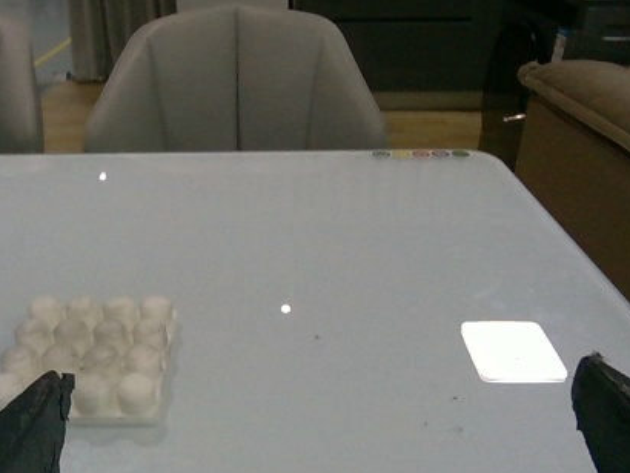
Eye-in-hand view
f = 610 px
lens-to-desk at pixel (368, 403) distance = 468 mm
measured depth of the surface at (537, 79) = 1730 mm
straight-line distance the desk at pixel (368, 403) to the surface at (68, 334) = 255 mm
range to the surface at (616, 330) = 565 mm
